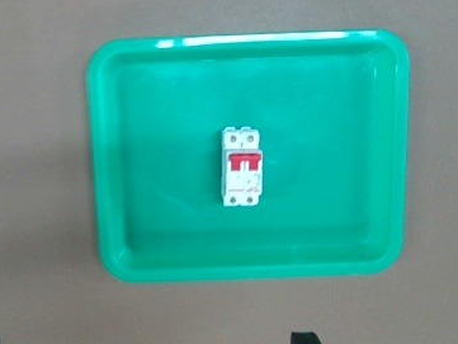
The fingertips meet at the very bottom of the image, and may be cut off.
end effector tip to the green tray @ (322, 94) distance: 42.8 cm
